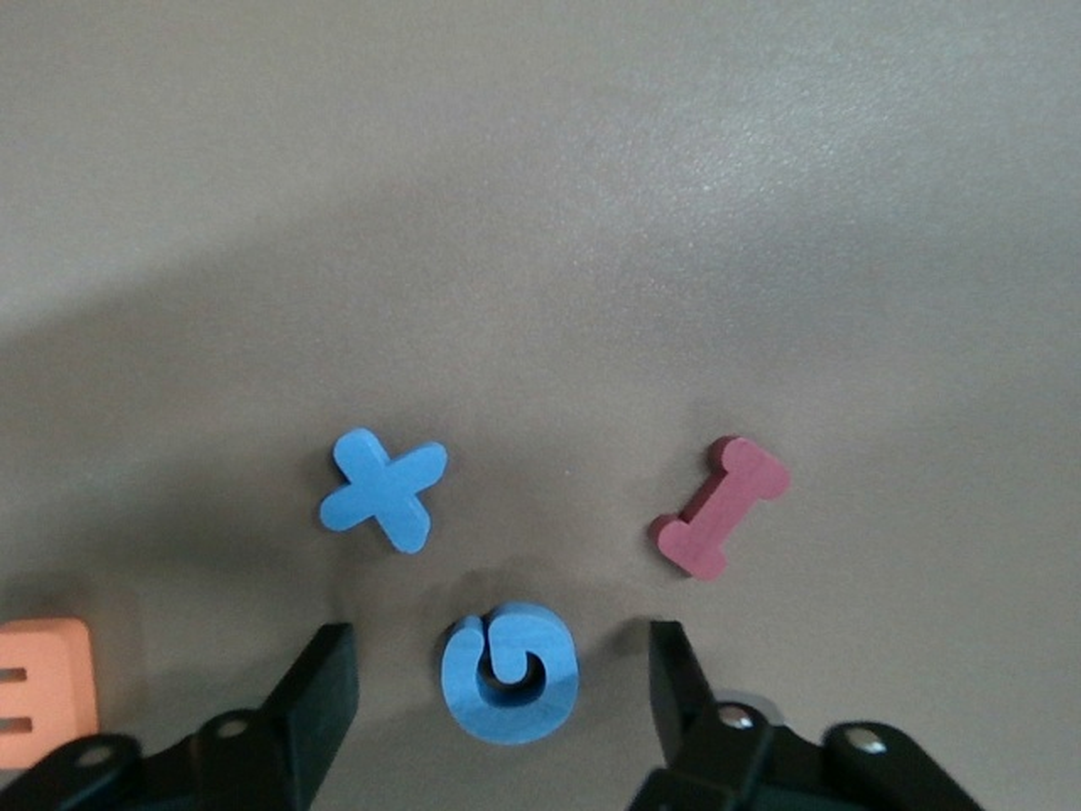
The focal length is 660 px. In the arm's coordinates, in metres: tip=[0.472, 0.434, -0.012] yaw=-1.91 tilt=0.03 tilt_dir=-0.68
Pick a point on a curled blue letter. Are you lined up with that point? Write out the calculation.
Curled blue letter: at (510, 671)
Where the gripper would land: (501, 646)
Offset right in the image ~ 0.003 m
Offset up in the image ~ 0.000 m
Image right, in the arm's axes = (cos(yaw), sin(yaw)) = (cos(-1.91), sin(-1.91)) = (-0.333, -0.943)
Image up, in the arm's axes = (-sin(yaw), cos(yaw)) = (0.943, -0.333)
Move = offset right * image right + offset up * image up = 0.003 * (-0.333, -0.943) + 0.000 * (0.943, -0.333) = (-0.001, -0.003) m
Target = tip + move = (0.472, 0.434) + (-0.001, -0.003) = (0.471, 0.431) m
Distance to move = sqrt((-0.001)**2 + (-0.003)**2) = 0.003 m
Lined up (within 0.02 m)? 0.003 < 0.02, so yes
